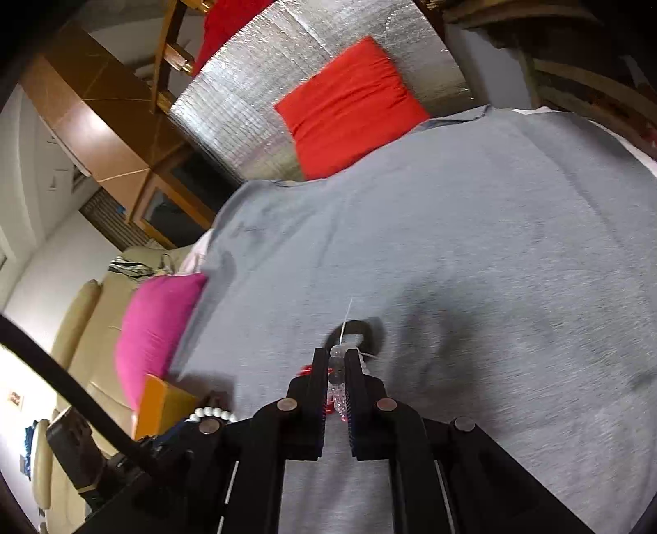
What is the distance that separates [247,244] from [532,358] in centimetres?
56.0

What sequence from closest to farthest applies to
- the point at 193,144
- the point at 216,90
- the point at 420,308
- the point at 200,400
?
the point at 420,308
the point at 200,400
the point at 216,90
the point at 193,144

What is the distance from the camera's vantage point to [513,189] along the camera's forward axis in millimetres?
200

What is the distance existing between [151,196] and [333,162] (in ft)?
2.633

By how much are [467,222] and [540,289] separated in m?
0.107

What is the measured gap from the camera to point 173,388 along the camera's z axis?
0.984 feet

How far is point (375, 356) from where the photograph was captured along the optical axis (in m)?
0.201

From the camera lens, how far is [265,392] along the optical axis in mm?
258

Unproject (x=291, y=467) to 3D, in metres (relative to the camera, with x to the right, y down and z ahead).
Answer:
(-0.036, 0.155, 0.179)

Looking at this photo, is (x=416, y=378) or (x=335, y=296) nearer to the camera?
(x=416, y=378)

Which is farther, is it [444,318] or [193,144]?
[193,144]

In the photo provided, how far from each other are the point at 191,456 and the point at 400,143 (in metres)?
0.558

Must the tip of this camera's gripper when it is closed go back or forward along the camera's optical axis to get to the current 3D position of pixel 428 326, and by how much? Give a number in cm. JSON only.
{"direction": "forward", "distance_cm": 5.8}

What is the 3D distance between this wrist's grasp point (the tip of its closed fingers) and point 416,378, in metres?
0.077

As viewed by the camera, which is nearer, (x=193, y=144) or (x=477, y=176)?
(x=477, y=176)

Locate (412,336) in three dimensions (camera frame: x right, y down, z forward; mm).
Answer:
(63, 37, 191)

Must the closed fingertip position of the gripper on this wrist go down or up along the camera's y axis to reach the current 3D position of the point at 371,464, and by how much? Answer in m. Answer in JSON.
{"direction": "down", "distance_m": 0.087}

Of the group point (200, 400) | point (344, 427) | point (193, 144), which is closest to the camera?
point (344, 427)

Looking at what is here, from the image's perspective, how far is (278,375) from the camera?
0.851ft

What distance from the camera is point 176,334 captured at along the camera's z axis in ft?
1.610

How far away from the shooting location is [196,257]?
70.3 cm

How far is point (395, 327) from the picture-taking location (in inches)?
8.08

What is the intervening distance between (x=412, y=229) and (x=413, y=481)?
25.6 cm

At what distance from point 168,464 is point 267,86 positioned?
3.188 feet

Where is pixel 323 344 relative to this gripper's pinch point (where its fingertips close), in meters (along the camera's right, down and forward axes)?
(-0.010, 0.015, 0.101)

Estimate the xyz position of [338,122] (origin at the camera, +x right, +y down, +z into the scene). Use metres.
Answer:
(0.017, -0.457, 0.583)

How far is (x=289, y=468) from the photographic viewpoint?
180mm
